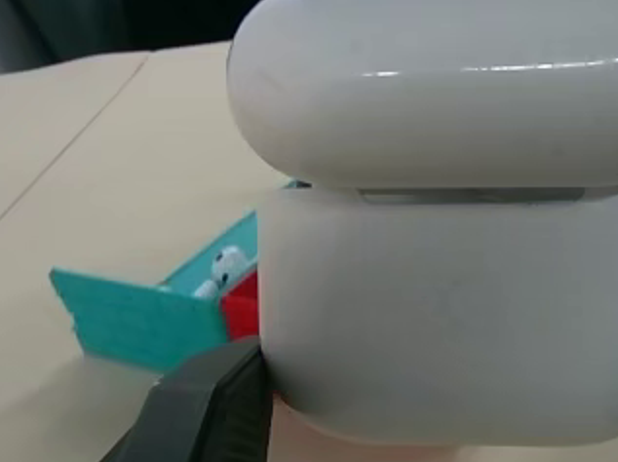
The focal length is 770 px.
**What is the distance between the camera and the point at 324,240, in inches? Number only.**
3.4

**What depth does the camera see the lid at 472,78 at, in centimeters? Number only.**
7.5

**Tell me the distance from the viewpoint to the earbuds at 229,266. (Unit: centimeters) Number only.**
24.2

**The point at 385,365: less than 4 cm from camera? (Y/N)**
N

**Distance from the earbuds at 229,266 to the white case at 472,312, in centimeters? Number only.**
16.6

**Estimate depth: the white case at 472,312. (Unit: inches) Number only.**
3.2

